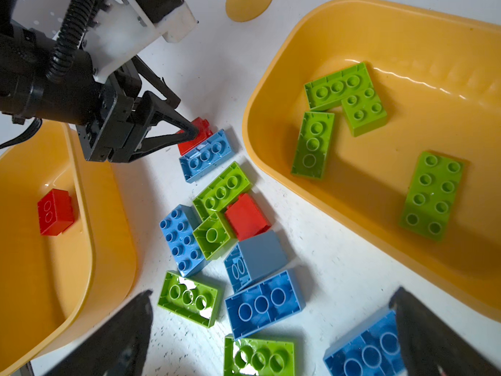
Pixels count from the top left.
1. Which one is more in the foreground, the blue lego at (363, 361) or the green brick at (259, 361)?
That's the blue lego.
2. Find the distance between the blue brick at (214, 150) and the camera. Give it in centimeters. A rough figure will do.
It's about 28 cm away.
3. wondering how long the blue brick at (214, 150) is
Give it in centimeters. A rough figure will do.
close to 6 cm
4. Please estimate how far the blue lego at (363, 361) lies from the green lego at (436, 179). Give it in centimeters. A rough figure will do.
Around 14 cm.
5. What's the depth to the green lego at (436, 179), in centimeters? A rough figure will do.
Looks like 20 cm.
